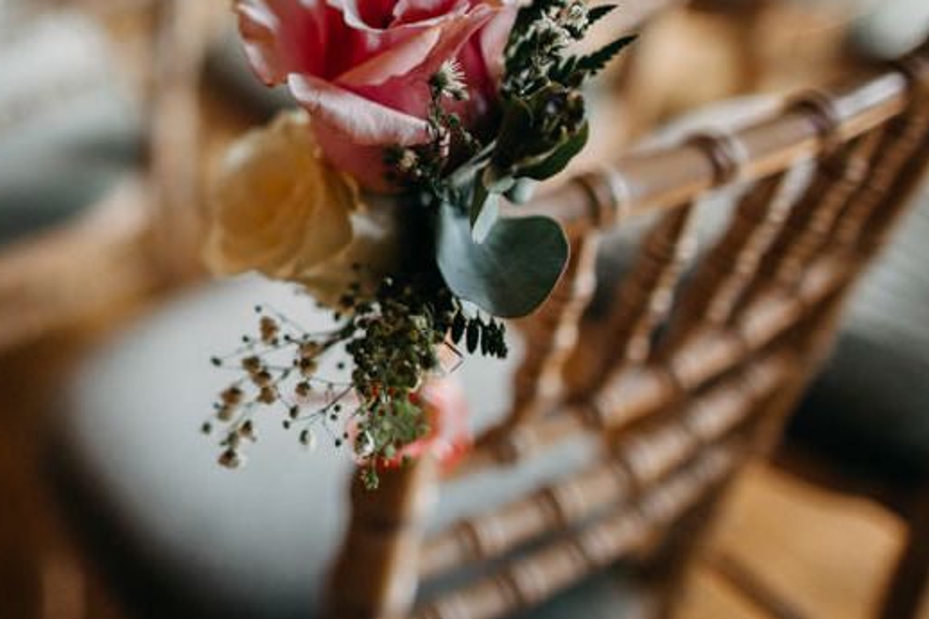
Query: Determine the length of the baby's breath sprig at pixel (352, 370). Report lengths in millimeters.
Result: 97
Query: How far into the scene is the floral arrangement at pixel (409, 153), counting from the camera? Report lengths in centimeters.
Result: 58.3
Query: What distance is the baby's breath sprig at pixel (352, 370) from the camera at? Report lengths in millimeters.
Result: 609
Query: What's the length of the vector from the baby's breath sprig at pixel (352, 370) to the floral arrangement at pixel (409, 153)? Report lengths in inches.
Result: 3.1
